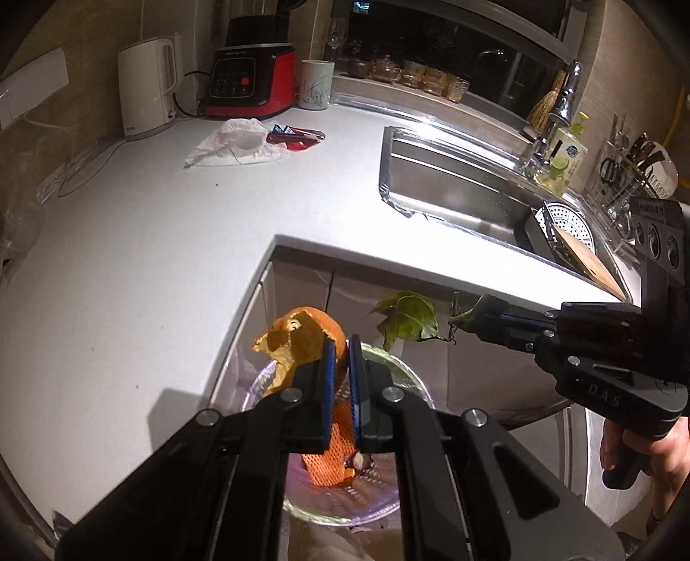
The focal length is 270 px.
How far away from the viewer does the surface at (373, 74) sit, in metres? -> 0.615 m.
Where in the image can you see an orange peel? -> (301, 341)
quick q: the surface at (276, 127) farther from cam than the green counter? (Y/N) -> Not in view.
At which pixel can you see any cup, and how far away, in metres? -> (317, 84), 0.532 m
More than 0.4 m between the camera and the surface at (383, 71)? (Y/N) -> Y.
